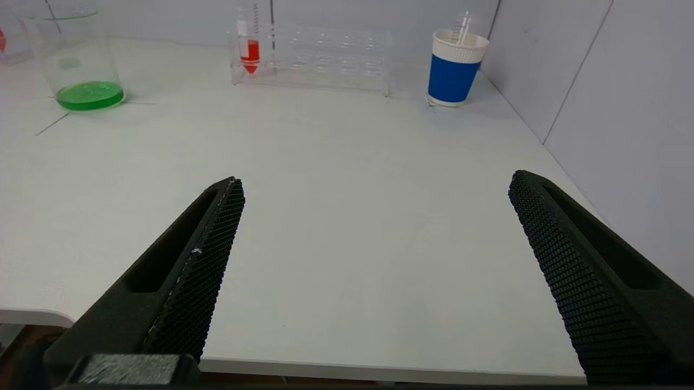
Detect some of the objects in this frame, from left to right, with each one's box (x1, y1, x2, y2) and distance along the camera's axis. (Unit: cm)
- glass beaker: [15, 0, 124, 110], 38.1 cm
- clear test tube rack: [228, 24, 392, 96], 54.5 cm
- tube with red liquid: [237, 0, 260, 74], 49.7 cm
- blue paper cup: [427, 29, 489, 107], 47.9 cm
- clear plastic tube: [450, 11, 471, 44], 51.6 cm

